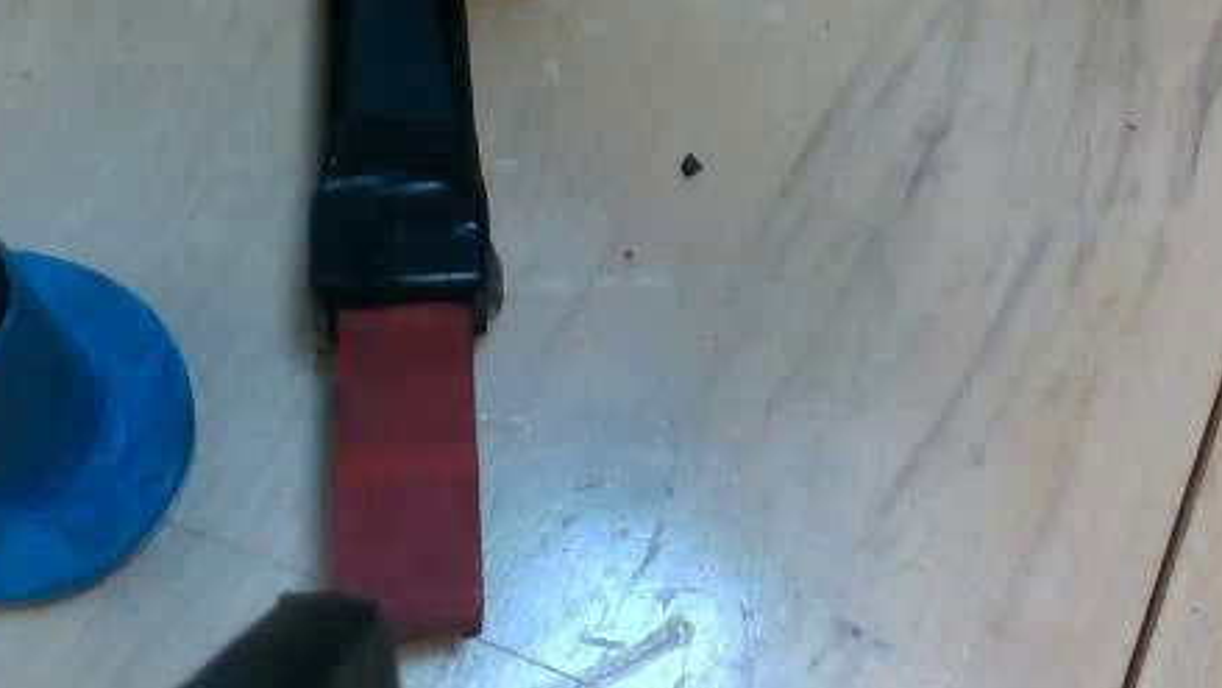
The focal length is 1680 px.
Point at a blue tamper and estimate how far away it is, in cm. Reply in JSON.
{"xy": [29, 385], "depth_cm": 20.4}
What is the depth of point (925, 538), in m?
0.276
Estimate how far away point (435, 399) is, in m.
0.245
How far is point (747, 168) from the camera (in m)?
0.289
